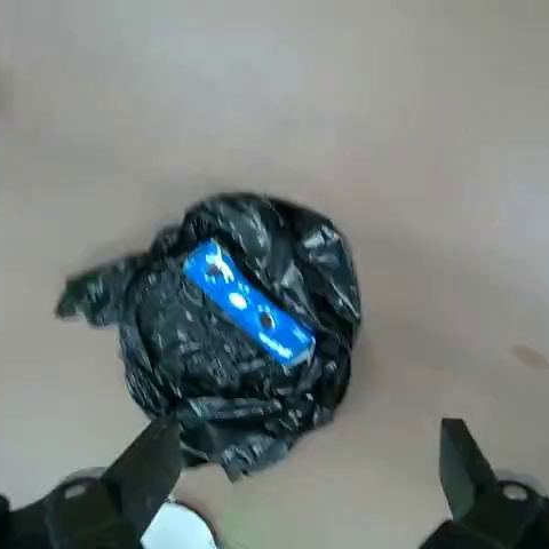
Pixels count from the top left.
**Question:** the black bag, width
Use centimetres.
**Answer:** 36.6 centimetres

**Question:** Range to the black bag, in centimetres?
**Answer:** 60.7 centimetres

